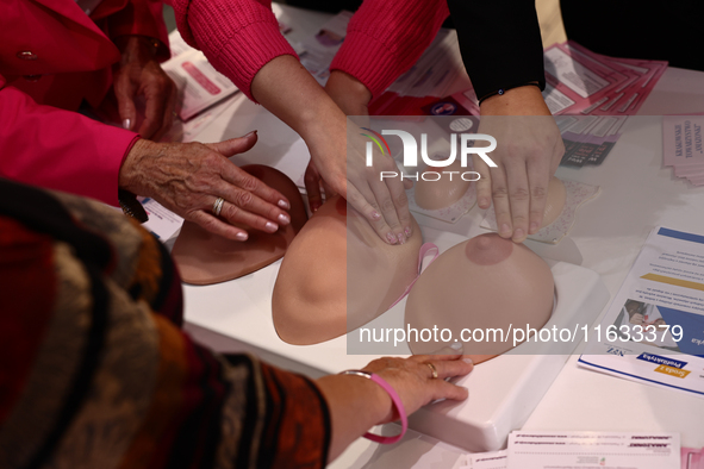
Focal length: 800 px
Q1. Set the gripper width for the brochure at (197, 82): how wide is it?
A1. 9.2 cm.

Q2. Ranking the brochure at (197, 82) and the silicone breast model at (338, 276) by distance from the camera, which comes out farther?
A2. The brochure.

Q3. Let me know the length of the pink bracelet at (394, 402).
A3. 6.0 cm.

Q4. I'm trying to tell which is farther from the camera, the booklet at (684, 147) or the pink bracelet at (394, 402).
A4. The booklet.

